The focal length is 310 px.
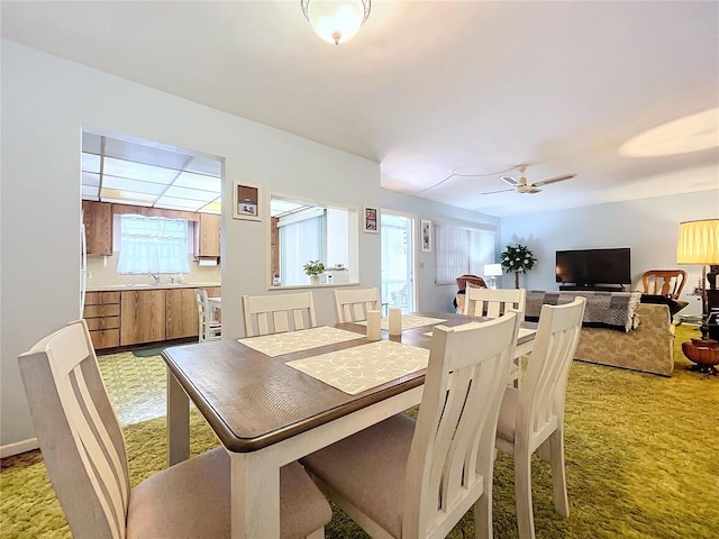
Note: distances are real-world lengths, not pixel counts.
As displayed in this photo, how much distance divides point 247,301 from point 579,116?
323cm

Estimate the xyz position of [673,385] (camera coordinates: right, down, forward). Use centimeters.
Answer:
(272, 101, 264)

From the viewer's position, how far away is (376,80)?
2.23m

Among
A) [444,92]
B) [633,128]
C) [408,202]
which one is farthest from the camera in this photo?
[408,202]

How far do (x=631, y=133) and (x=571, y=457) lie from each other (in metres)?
3.22

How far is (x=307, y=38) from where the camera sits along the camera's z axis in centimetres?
180

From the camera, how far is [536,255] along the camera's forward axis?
7203 mm

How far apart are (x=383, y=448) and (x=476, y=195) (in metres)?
5.40

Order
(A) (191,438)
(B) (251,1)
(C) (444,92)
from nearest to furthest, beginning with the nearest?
(B) (251,1), (A) (191,438), (C) (444,92)

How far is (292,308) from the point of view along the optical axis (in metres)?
1.84

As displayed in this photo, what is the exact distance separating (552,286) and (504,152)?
187 inches

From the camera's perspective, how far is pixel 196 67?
80.8 inches

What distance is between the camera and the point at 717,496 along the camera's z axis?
1.39m

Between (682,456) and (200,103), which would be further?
(200,103)

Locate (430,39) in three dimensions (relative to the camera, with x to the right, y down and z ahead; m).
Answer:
(0.43, -1.38, 1.83)

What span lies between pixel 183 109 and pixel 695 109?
170 inches

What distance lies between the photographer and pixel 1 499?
4.63ft

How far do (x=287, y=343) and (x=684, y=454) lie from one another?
2.28 metres

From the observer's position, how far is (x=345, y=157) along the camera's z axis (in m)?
3.54

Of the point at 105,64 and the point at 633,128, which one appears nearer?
the point at 105,64

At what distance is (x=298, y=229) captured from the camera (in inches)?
236

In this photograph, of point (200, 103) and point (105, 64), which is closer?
point (105, 64)

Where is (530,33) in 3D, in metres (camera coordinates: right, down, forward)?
(1.00, -1.38, 1.78)
